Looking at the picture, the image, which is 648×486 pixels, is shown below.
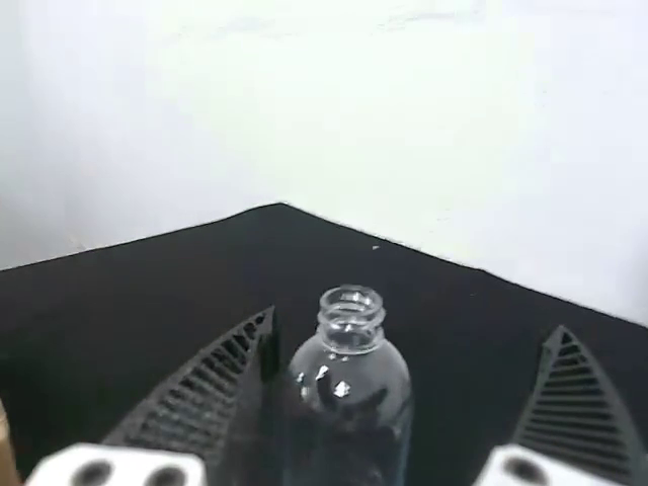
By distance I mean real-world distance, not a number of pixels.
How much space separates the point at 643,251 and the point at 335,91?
1.035 ft

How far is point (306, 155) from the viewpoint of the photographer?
0.54m

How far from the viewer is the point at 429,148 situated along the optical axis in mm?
448

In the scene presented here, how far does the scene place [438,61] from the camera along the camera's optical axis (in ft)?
1.35

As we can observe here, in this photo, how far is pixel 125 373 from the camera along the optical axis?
10.36 inches

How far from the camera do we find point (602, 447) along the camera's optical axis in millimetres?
79

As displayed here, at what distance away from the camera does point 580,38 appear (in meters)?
0.34

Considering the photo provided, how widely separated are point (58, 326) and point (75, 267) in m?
0.09

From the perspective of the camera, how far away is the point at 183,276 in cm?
36.7

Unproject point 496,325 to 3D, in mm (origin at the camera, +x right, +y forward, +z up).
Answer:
(120, 310, -58)

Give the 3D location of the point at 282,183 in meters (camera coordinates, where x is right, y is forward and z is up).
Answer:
(-0.045, 0.584, 0.070)

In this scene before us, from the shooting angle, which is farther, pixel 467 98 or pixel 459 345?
pixel 467 98

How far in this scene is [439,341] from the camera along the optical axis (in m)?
0.29

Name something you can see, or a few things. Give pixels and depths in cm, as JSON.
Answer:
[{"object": "white wall", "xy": [405, 112], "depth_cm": 44.9}]

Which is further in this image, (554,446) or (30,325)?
(30,325)

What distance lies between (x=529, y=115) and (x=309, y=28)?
0.24 m

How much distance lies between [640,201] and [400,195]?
20.9 centimetres

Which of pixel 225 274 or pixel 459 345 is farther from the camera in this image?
pixel 225 274
